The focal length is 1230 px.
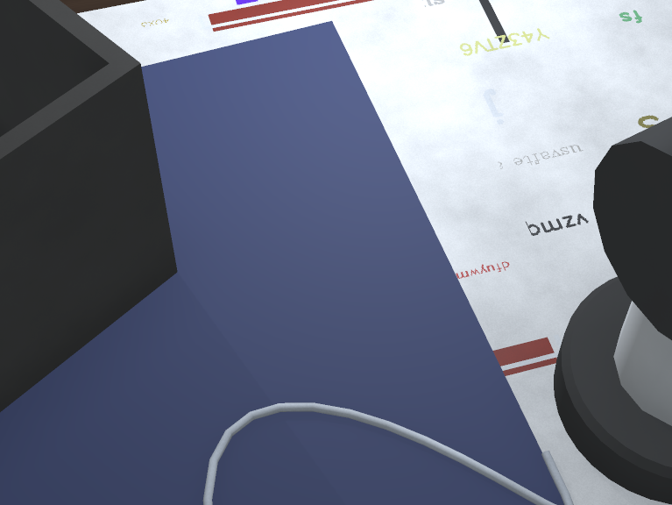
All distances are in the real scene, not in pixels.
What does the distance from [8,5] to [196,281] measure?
0.18 m

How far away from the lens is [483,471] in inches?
24.77

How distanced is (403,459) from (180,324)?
14.6 centimetres

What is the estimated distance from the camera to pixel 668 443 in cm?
60.5

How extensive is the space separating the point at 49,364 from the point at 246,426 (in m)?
0.11

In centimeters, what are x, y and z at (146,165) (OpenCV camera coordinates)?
(-9.5, -4.4, 61.8)

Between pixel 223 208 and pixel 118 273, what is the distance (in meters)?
0.10

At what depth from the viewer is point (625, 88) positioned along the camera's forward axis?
789 mm

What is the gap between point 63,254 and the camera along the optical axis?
2.000ft

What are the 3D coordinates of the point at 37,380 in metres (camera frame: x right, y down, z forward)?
(-0.160, 0.068, 0.660)

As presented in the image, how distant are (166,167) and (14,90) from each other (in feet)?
0.35

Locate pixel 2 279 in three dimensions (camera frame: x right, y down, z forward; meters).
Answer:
(-0.158, 0.013, 0.584)

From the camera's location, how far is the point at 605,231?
54.0cm

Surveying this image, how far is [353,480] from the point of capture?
24.82 inches

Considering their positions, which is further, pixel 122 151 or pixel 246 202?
pixel 246 202

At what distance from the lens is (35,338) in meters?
0.64

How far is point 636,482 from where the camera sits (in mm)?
614

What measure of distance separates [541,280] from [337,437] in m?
0.15

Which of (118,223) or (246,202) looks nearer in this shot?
(118,223)

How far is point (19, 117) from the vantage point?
70.7 cm
